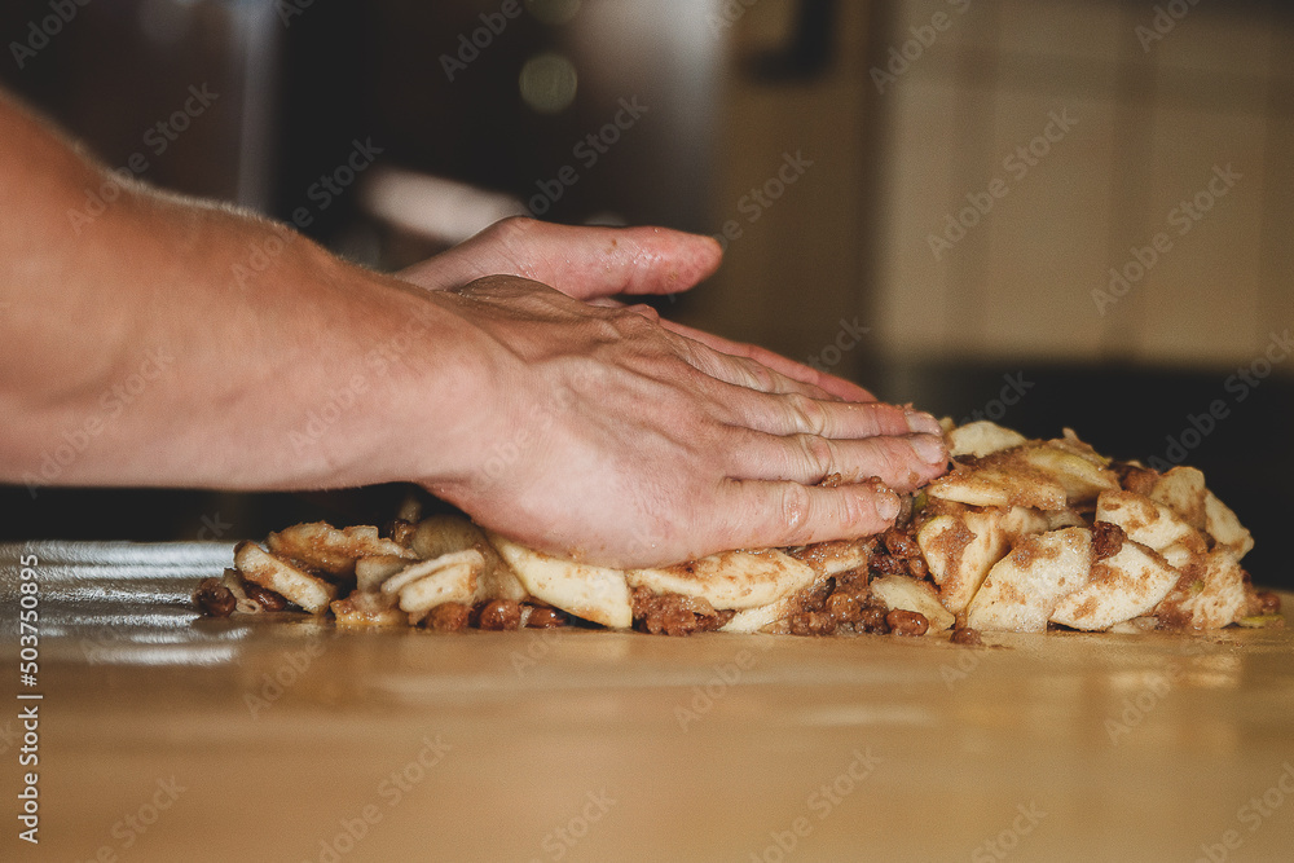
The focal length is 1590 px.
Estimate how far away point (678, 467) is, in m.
0.55
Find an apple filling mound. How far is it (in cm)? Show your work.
Position in the image: (863, 585)
Edge pixels: (203, 593), (1251, 546)
Size in pixels = √((1251 - 203)² + (593 - 546)²) = 1049 px
Physical size ≈ 38.0 cm
Depth = focal length · physical size / size in pixels = 1590 · 38.0 / 1049 = 57.6 cm
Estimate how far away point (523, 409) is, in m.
0.51
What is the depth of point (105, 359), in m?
0.43
